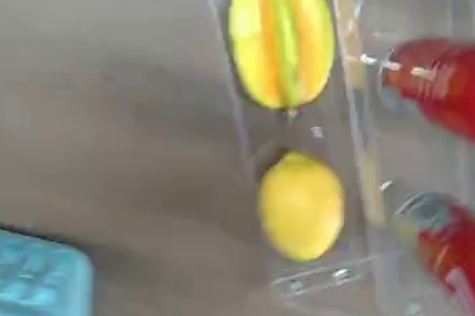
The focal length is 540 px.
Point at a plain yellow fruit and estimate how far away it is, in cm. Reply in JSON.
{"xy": [300, 191], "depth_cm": 39.9}
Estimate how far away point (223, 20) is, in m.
0.408
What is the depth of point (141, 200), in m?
0.449
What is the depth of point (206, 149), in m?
0.439
